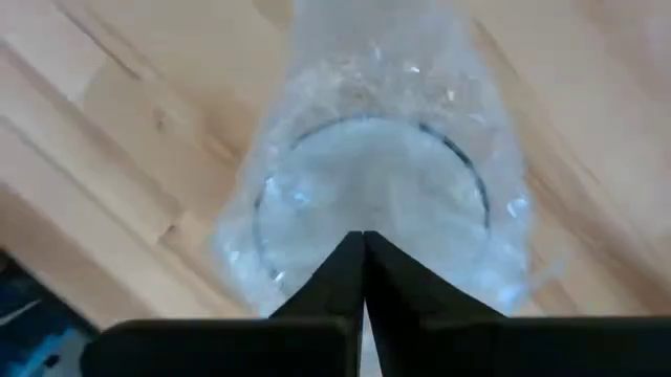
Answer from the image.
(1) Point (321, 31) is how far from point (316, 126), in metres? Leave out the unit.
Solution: 0.057
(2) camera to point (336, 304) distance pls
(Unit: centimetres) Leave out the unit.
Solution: 6.1
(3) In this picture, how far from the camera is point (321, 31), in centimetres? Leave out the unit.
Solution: 20.5
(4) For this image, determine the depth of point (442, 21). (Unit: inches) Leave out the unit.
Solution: 7.8
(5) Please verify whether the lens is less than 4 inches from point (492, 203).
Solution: nope
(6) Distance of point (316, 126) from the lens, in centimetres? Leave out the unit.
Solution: 22.0
